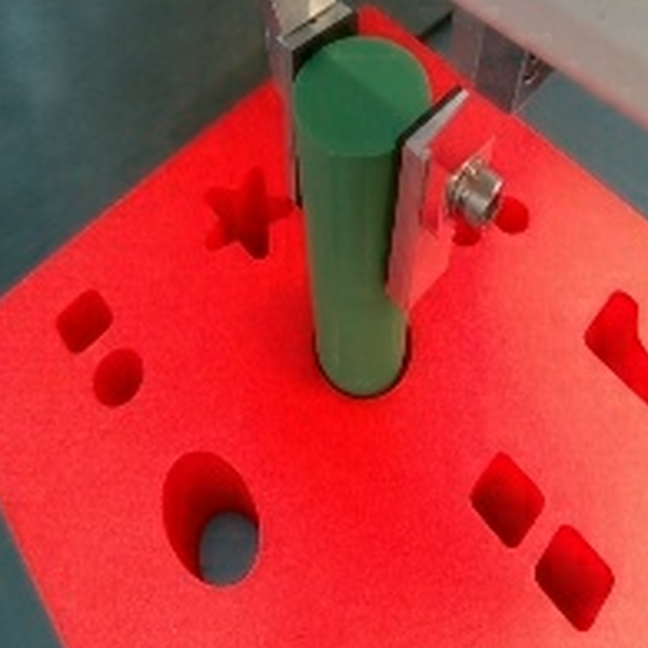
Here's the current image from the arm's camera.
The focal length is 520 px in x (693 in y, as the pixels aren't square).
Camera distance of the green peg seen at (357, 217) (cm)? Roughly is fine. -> Roughly 12 centimetres from the viewpoint.
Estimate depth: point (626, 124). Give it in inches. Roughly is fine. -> Somewhere near 12 inches.
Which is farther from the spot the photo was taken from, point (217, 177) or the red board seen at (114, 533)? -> I think point (217, 177).
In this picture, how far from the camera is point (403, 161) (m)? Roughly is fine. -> About 0.11 metres from the camera.
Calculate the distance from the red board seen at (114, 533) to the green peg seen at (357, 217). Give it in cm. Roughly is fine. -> Straight line: 11 centimetres.
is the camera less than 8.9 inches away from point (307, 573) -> Yes
